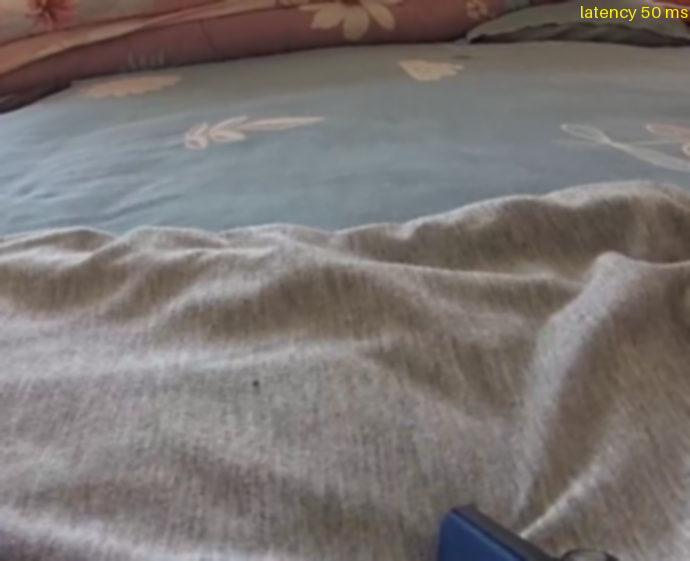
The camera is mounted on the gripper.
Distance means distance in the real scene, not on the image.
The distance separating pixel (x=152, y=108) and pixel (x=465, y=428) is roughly 57.5 centimeters.
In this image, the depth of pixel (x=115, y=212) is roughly 38.8 centimeters.
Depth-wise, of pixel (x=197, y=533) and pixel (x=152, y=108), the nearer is pixel (x=197, y=533).
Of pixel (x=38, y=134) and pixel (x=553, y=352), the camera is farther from pixel (x=38, y=134).
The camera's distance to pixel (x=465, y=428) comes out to 17.6 centimeters.
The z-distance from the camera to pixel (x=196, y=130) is 55.2 centimeters.
